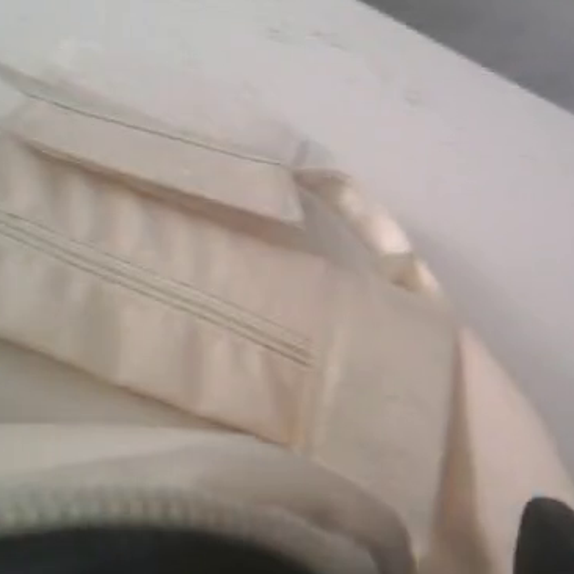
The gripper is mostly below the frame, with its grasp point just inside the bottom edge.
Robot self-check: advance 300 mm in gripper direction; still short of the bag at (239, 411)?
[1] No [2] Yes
[1]
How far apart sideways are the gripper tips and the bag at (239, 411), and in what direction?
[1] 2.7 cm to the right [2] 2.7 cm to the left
[2]
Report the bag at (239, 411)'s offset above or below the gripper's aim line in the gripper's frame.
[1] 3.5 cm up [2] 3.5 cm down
[2]
